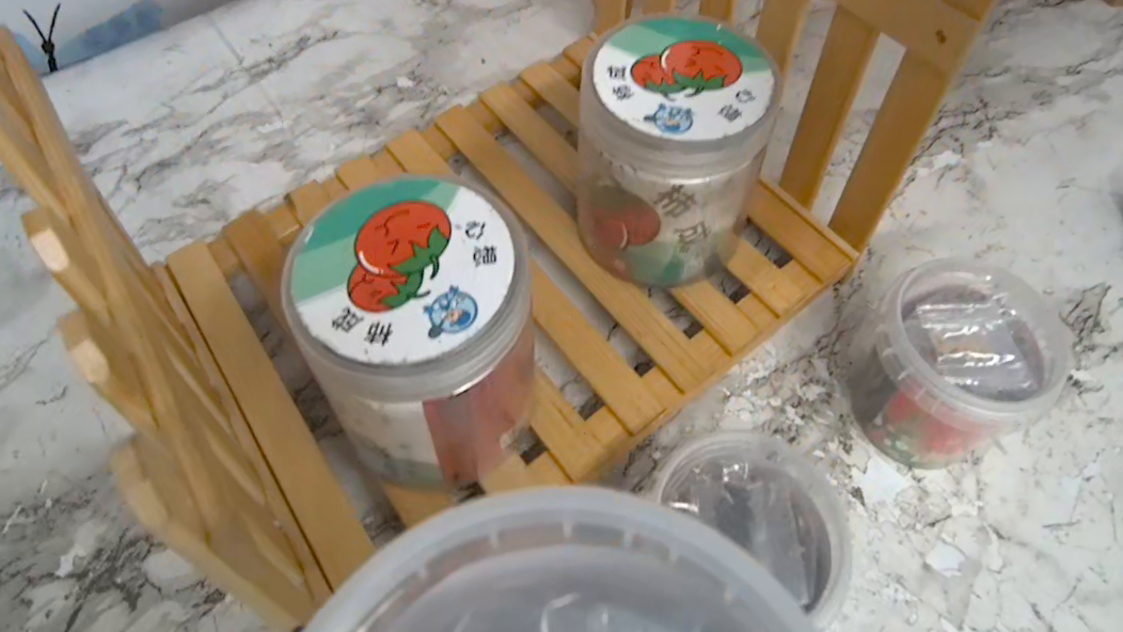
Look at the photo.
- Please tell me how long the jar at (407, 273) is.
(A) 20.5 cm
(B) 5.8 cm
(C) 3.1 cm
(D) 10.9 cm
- (D) 10.9 cm
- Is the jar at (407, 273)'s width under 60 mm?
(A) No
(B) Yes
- (A) No
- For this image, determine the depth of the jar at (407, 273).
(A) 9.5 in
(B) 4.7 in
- (A) 9.5 in
